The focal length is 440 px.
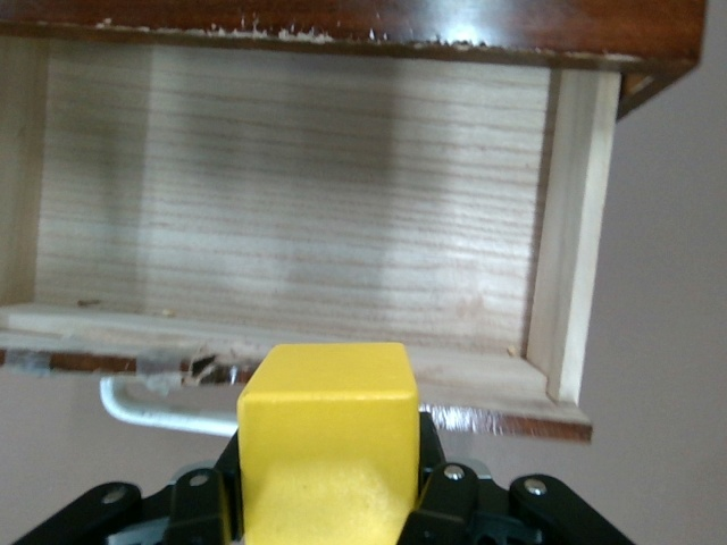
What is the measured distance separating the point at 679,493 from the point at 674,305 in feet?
0.514

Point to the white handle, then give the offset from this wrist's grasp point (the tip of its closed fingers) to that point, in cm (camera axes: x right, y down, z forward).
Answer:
(149, 412), offset (-10.7, 1.5, 7.3)

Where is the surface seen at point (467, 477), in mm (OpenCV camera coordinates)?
(26, 52, 112)

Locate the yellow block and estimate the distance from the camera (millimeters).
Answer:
[326,426], 122 millimeters

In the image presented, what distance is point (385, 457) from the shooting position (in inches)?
4.83

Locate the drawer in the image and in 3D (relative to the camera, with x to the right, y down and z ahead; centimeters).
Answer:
(342, 204), at (-1.4, -4.0, 25.7)

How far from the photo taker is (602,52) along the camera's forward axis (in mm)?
164

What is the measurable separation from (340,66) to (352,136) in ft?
0.137

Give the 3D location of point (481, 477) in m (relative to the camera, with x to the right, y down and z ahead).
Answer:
(0.031, 0.055, 0.119)

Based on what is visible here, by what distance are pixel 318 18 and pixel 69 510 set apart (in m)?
0.174

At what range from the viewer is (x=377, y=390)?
12.6 centimetres

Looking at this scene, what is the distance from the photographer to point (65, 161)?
264mm

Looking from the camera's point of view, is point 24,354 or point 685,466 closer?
point 24,354

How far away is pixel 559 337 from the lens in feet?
0.697

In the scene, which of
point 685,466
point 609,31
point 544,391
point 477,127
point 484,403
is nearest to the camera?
point 609,31

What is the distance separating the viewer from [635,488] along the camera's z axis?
0.364 m

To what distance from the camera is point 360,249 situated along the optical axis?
257 mm

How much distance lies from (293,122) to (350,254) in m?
0.085

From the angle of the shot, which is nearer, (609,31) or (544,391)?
(609,31)

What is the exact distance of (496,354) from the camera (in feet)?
0.829
